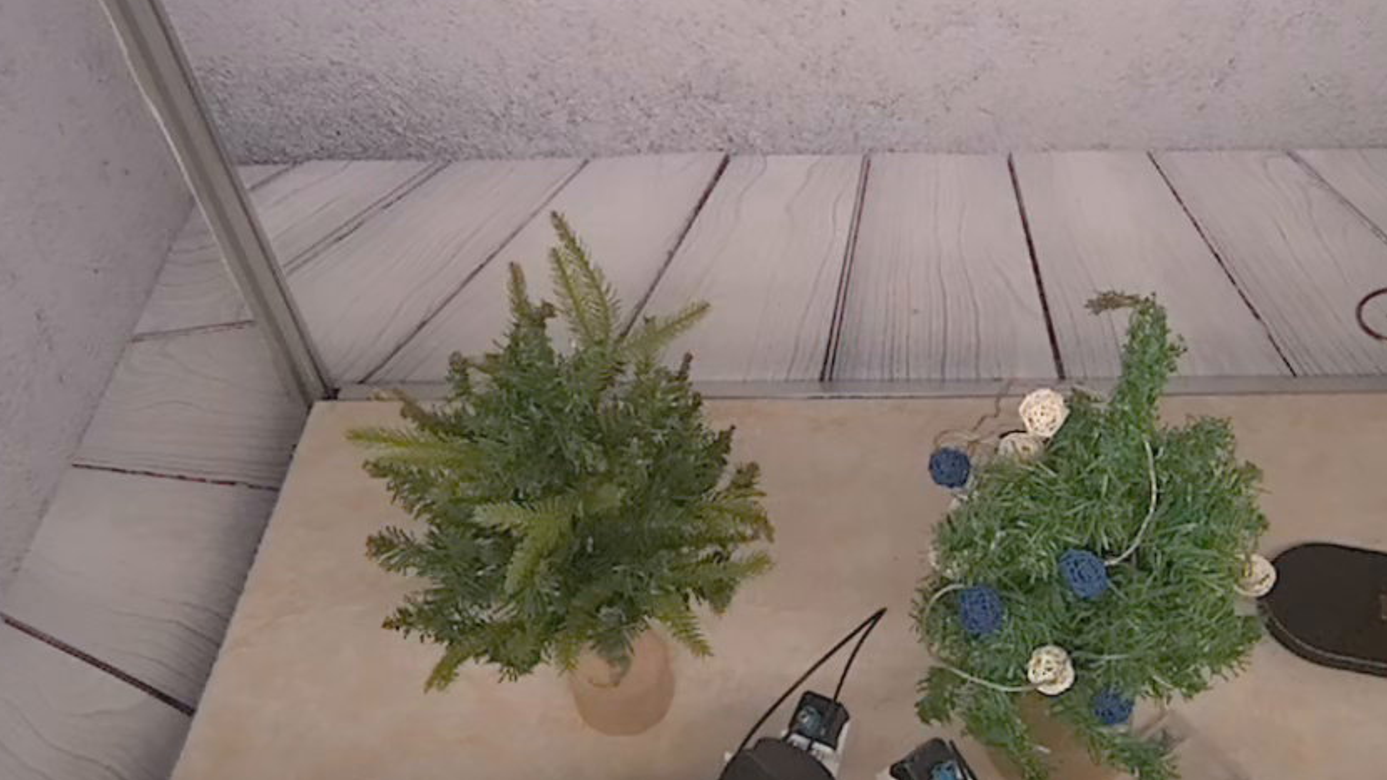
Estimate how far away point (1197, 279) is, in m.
1.19
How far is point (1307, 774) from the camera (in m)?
0.97
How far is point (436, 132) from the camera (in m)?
1.07
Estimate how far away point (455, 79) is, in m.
1.03
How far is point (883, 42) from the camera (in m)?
1.01
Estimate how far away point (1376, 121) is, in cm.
106.1
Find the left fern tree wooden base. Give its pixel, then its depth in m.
(622, 678), 0.974 m
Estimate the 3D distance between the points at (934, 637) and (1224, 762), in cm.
29.4
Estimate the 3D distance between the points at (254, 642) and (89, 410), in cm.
23.9
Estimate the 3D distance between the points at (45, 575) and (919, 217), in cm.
73.5
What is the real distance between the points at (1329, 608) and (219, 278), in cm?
100.6
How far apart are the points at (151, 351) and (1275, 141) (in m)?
0.94
